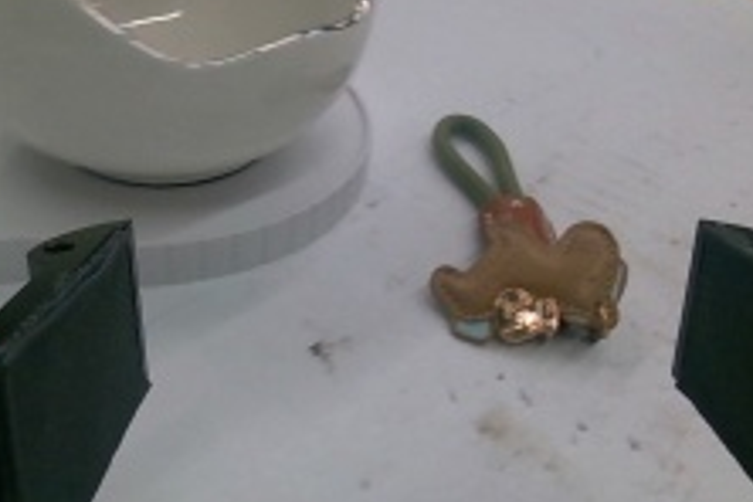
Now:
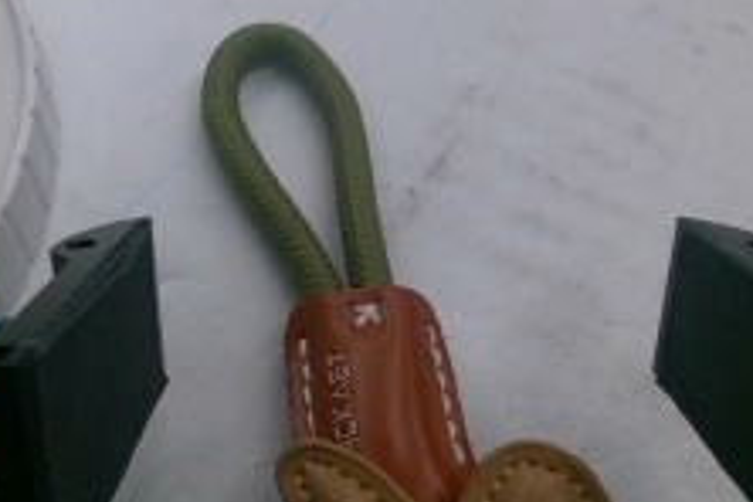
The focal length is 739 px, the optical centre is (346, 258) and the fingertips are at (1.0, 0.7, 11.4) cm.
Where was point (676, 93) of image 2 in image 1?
[667, 168]
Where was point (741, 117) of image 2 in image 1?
[702, 181]
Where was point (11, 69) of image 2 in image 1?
[359, 128]
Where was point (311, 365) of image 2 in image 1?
[493, 219]
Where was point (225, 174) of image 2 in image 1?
[442, 167]
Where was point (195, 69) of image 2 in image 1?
[425, 132]
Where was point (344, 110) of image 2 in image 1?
[497, 147]
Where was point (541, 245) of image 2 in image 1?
[592, 210]
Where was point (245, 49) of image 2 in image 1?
[451, 124]
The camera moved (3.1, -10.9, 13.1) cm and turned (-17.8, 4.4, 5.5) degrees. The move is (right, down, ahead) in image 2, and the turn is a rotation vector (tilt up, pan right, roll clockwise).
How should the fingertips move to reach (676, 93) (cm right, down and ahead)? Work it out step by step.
In image 1: (667, 168)
Lens distortion: small
Without the rotation = (667, 168) rotated by (17.8, -4.4, -5.5) degrees = (607, -107)
Parallax in y = -107 − 93 = -200 px
Pixels from centre = -107 − 258 = -365 px
Depth = (focal length × move down − pixels from centre × move ahead) ÷ parallax = (739 × (-10.9) − (-365) × 13.1) ÷ (-200) = (-8055.1 − (-4781.5)) ÷ (-200) = -3273.6 ÷ (-200) = 16.4 cm
Right of the camera = (x − centre x) × depth ÷ focal length = (676 − 346) × 16.4 ÷ 739 = 7.3 cm
Down from the camera = (y − centre y) × depth ÷ focal length = (93 − 258) × 16.4 ÷ 739 = -3.7 cm
Offset = (right, down, depth) − fingertips = (7.3, -3.7, 16.4) − (1.0, 0.7, 11.4) = (6.3, -4.4, 5.0) cm
Between the fingers? no
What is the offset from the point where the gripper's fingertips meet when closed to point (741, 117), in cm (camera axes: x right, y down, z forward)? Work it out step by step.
In image 1: (702, 181)
Lens distortion: small
Without the rotation = (702, 181) rotated by (17.8, -4.4, -5.5) degrees = (642, -94)
Parallax in y = -94 − 117 = -211 px
Pixels from centre = -94 − 258 = -352 px
Depth = (focal length × move down − pixels from centre × move ahead) ÷ parallax = (739 × (-10.9) − (-352) × 13.1) ÷ (-211) = (-8055.1 − (-4611.2)) ÷ (-211) = -3443.9 ÷ (-211) = 16.3 cm
Right of the camera = (x − centre x) × depth ÷ focal length = (741 − 346) × 16.3 ÷ 739 = 8.7 cm
Down from the camera = (y − centre y) × depth ÷ focal length = (117 − 258) × 16.3 ÷ 739 = -3.1 cm
Offset = (right, down, depth) − fingertips = (8.7, -3.1, 16.3) − (1.0, 0.7, 11.4) = (7.7, -3.8, 4.9) cm
Between the fingers? no
